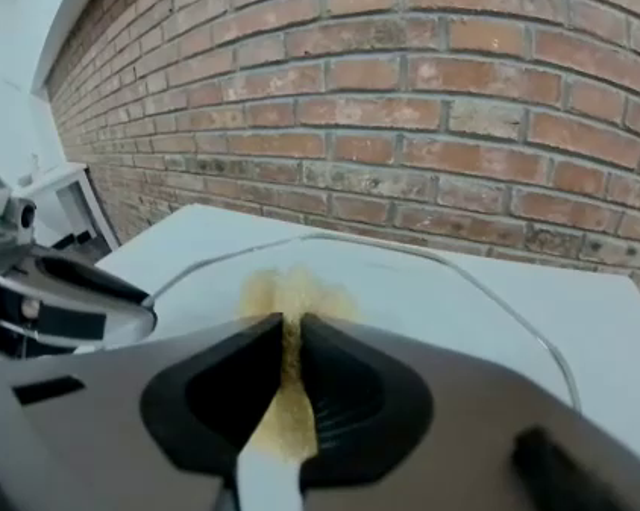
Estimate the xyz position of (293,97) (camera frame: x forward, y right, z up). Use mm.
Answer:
(339, -42, 275)

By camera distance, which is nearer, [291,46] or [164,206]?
[291,46]

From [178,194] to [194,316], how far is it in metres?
0.587

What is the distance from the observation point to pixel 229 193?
548 mm

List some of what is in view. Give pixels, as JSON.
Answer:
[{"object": "yellow sponge", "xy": [288, 300]}]

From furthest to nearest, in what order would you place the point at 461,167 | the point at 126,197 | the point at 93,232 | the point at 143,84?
the point at 93,232 → the point at 126,197 → the point at 143,84 → the point at 461,167

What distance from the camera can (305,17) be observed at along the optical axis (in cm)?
24.2

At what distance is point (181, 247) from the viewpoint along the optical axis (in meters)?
0.327

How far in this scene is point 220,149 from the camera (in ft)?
1.548

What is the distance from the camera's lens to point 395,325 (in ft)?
0.778

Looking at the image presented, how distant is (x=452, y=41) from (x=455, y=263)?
0.998ft

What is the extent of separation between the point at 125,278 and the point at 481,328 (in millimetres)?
455

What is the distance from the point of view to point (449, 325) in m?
0.232

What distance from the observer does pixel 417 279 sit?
276mm

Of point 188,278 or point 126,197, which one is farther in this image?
point 126,197

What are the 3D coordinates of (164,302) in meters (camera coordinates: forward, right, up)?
(0.252, -0.189, -0.067)

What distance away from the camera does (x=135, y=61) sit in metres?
0.385

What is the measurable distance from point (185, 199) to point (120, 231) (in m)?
0.990
